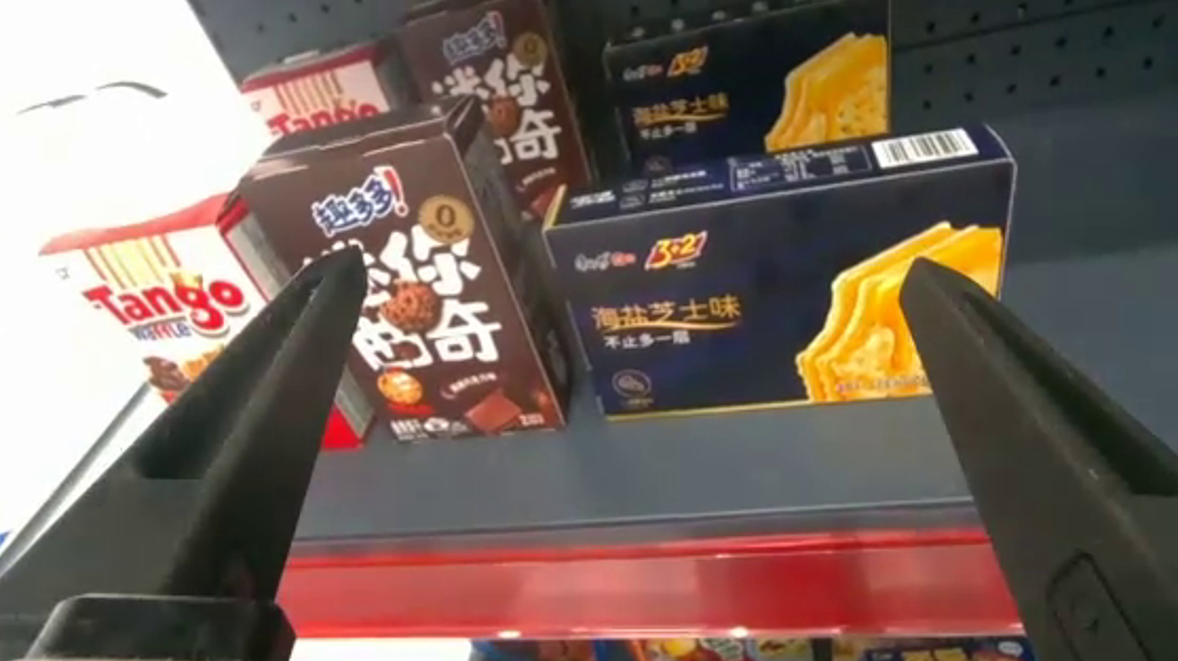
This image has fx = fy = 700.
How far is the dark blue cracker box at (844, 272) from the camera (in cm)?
25.1
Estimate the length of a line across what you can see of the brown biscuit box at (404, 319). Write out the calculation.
Physical span: about 14.3 cm
Endpoints: (341, 126), (442, 435)
Span in the image = sqrt((442 - 341)^2 + (435 - 126)^2) = 325 px
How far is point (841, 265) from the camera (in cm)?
24.9
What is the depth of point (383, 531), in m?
0.296
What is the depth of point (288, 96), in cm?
42.8
